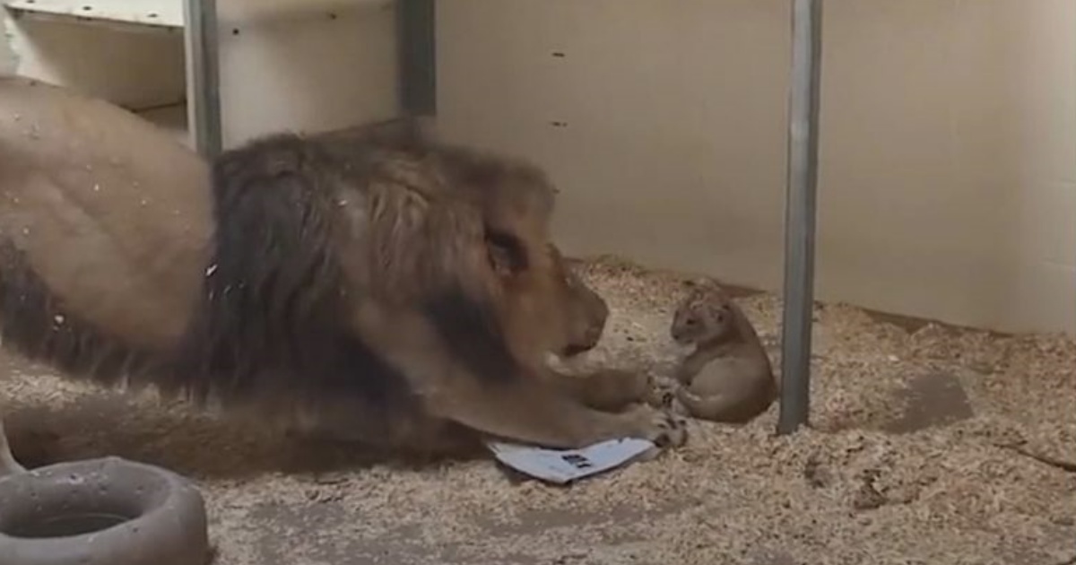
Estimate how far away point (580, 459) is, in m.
2.81
